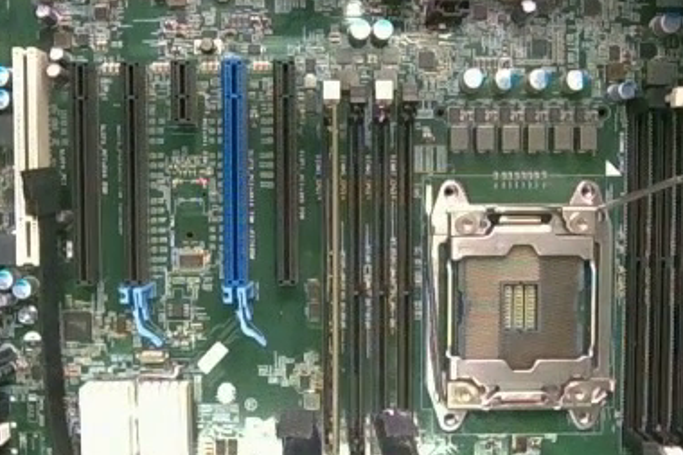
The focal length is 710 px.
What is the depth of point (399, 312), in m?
0.290
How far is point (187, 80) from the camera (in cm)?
28.0
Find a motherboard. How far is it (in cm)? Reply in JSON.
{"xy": [186, 45], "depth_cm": 28.9}
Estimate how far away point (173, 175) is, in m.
0.291
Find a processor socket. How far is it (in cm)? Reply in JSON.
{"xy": [523, 306], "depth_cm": 28.9}
